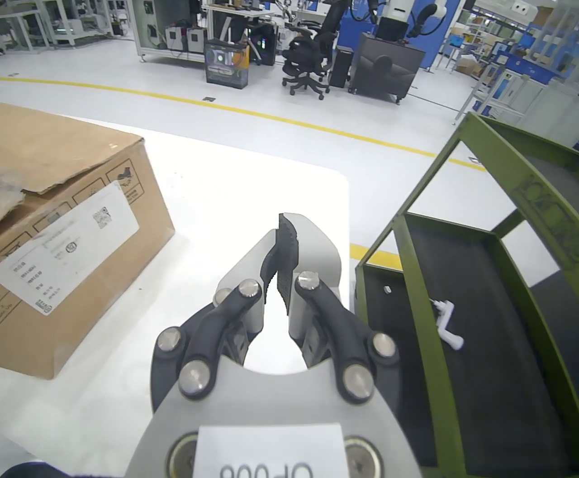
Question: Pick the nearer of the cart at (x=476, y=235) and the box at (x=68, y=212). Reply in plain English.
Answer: That would be the box.

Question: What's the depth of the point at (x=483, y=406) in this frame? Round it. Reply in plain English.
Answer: I'd estimate 0.40 meters.

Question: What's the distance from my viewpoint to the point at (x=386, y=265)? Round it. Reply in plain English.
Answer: The depth is 1.15 meters.

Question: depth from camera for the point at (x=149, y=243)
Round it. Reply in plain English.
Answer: About 0.31 meters from the camera.

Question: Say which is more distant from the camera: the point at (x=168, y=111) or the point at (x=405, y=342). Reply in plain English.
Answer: The point at (x=168, y=111).

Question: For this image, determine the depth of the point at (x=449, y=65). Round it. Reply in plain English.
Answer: 5.13 meters, roughly.

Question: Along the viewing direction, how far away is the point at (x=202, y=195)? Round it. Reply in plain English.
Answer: Roughly 0.43 meters from the viewpoint.

